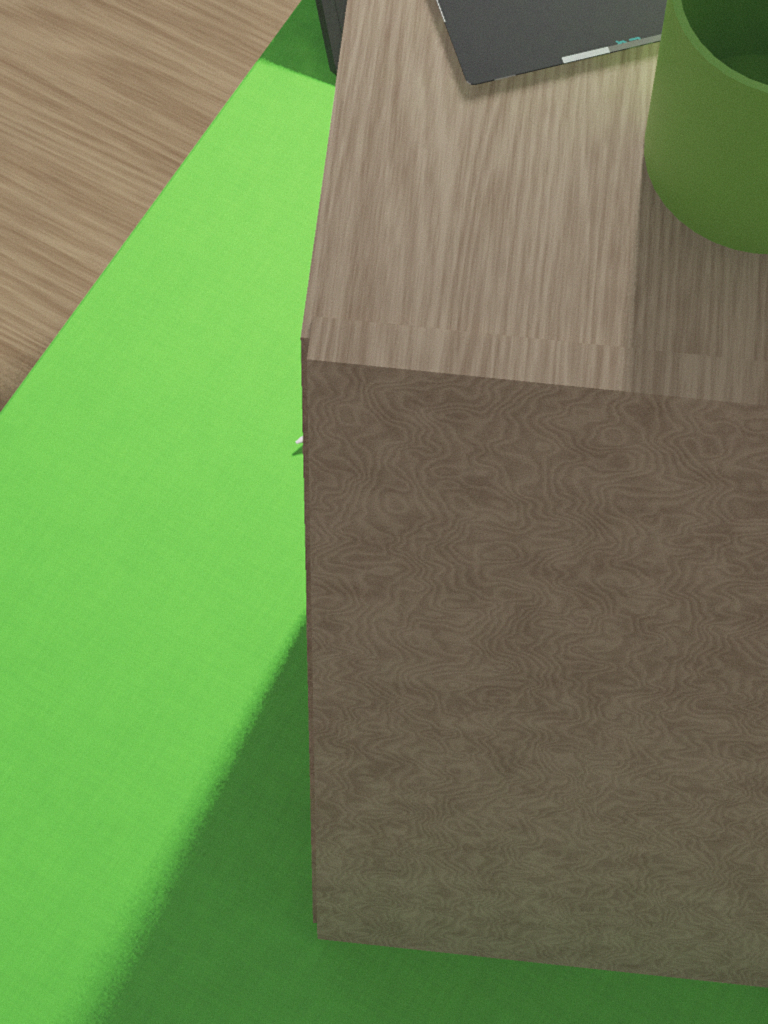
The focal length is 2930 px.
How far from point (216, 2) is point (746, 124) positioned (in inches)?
69.42

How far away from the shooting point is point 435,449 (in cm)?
108.7

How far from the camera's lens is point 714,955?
5.105ft

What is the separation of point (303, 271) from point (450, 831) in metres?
0.479

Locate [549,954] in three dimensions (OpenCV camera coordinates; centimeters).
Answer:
(9.0, 23.9, 158.4)

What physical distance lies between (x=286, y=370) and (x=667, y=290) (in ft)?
2.393

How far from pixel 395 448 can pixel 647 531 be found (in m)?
0.109

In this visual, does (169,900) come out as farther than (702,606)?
Yes

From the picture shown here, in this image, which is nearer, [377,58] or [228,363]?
[377,58]

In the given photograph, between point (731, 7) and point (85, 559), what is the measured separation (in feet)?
2.418

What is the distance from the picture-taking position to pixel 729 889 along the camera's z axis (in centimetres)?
146.5

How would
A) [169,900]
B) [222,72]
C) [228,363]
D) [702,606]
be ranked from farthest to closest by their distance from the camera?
[222,72] → [228,363] → [169,900] → [702,606]

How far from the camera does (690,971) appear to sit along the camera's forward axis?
1583 millimetres

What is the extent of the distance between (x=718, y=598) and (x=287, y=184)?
72.1 centimetres

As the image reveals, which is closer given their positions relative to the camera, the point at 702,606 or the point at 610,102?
the point at 610,102

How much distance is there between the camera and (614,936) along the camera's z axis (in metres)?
1.546

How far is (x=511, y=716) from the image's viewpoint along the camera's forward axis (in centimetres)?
130.1

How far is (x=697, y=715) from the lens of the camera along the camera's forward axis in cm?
127.8

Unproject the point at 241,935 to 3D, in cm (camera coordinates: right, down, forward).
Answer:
(-7.8, 23.2, 160.3)

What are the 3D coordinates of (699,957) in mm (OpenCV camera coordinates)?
(168, 238, 1561)

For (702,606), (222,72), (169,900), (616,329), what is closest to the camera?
(616,329)

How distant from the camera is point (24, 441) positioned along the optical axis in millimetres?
1740

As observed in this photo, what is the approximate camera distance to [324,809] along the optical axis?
1427mm
